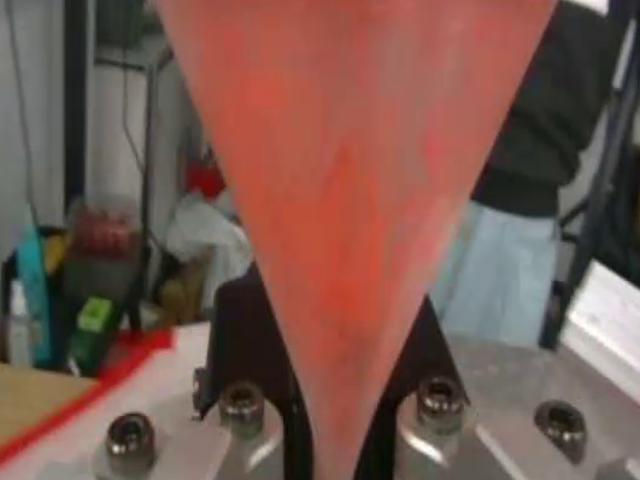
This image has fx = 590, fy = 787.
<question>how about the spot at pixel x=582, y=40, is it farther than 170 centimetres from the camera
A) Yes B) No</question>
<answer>B) No</answer>
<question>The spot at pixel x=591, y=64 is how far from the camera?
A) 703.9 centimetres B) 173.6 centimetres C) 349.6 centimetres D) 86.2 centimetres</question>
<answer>D) 86.2 centimetres</answer>
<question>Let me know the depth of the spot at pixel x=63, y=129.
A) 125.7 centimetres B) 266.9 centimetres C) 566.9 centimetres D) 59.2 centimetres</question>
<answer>A) 125.7 centimetres</answer>
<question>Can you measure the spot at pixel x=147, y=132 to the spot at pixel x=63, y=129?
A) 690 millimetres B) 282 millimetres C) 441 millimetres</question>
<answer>C) 441 millimetres</answer>
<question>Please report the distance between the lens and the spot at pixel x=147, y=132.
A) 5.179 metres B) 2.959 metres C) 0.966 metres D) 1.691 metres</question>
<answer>D) 1.691 metres</answer>
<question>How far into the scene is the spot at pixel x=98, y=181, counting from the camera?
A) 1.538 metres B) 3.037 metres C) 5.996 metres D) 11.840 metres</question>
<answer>A) 1.538 metres</answer>
